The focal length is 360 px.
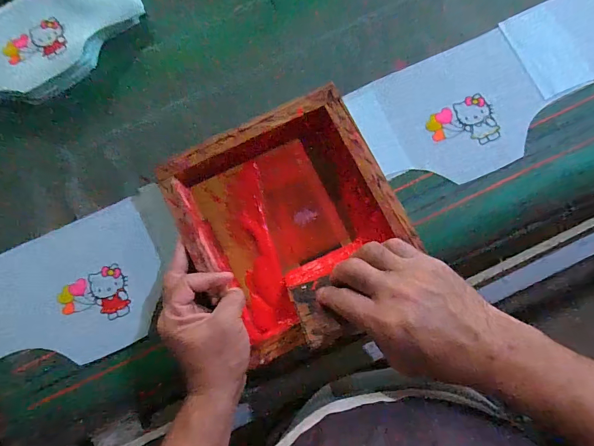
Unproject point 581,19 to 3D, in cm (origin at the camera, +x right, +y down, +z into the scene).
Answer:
(37.6, -26.9, 48.3)

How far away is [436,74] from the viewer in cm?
46.4

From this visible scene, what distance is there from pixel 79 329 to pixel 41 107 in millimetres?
281

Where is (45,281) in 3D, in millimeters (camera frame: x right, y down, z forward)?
(-314, 73, 436)

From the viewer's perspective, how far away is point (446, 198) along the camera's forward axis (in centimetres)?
45.2

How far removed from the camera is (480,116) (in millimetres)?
454

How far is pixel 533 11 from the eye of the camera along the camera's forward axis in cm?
47.8

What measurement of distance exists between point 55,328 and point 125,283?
9.9 cm

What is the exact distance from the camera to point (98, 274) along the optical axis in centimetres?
43.7

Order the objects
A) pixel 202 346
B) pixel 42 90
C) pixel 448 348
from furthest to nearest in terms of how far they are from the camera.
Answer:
1. pixel 42 90
2. pixel 202 346
3. pixel 448 348

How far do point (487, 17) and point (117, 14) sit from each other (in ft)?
1.603

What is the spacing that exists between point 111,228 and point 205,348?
0.678ft

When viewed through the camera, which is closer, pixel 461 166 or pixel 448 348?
pixel 448 348

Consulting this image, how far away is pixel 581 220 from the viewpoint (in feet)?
1.448

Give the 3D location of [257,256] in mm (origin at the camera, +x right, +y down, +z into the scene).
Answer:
(-50, 41, 445)

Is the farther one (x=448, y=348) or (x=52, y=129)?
(x=52, y=129)

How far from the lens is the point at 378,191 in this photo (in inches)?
16.00

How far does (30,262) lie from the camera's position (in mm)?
438

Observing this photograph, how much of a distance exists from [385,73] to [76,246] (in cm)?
44.8

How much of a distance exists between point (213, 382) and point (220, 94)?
39.4 centimetres

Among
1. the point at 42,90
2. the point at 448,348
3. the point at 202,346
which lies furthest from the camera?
the point at 42,90

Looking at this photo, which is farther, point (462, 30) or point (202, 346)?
point (462, 30)

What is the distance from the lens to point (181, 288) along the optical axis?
359mm
